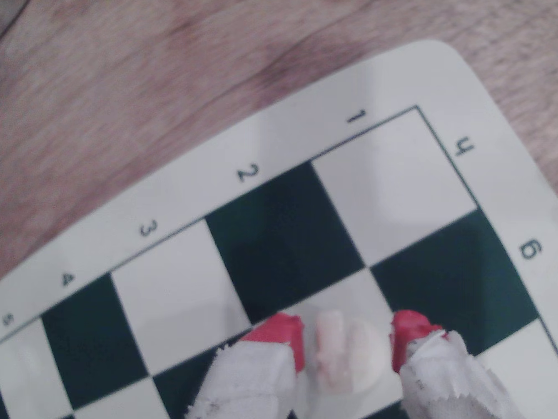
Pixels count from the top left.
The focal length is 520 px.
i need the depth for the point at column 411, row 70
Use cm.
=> Around 16.0 cm.
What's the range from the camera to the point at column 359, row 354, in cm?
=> Maybe 13.2 cm.
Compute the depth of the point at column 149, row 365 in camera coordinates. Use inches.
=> Looks like 5.9 in.
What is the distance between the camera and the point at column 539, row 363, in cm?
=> It's roughly 12.5 cm from the lens.
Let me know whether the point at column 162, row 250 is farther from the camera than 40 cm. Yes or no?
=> No
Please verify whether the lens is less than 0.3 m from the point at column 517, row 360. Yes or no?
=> Yes
